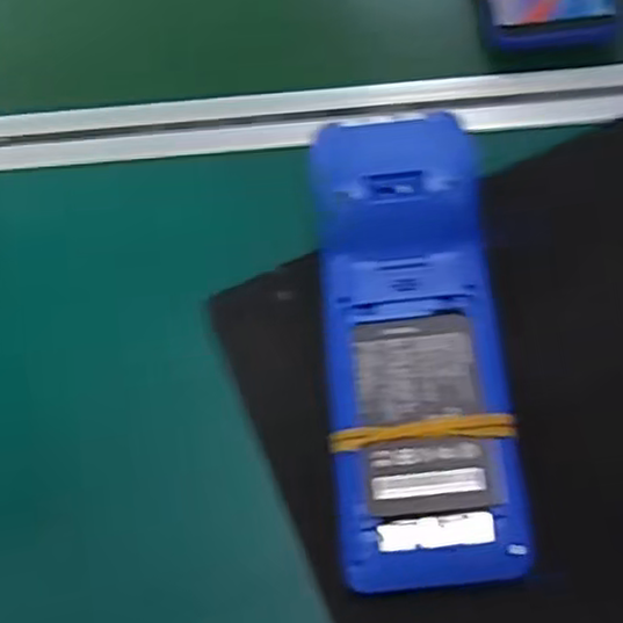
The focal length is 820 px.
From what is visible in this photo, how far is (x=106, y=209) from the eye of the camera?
502mm

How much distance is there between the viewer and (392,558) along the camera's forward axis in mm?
362

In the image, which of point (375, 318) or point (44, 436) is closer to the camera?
point (375, 318)

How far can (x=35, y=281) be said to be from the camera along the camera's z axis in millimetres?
495

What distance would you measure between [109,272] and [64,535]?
0.495ft

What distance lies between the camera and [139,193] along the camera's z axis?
504 mm

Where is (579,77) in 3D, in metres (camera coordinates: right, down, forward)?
(0.167, -0.146, 0.489)

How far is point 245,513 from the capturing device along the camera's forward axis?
0.50 meters

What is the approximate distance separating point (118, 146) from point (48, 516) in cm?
21.8

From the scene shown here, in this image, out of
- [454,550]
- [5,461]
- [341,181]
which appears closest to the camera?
[454,550]

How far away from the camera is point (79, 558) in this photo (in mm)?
485

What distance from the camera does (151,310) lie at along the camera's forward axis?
511 mm

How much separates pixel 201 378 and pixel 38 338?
9.7 centimetres

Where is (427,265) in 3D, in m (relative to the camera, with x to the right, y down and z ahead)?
(0.058, -0.024, 0.399)

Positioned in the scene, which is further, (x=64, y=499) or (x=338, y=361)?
(x=64, y=499)

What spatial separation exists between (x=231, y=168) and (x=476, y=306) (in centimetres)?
19.2

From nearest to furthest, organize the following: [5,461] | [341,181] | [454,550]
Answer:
[454,550], [341,181], [5,461]

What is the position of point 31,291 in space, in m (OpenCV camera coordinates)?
(-0.162, -0.014, 0.494)

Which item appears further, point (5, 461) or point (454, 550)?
point (5, 461)

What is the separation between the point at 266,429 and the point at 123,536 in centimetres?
14.0

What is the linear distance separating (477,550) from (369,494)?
51 millimetres

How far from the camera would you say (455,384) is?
379 mm

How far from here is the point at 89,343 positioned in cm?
50.4
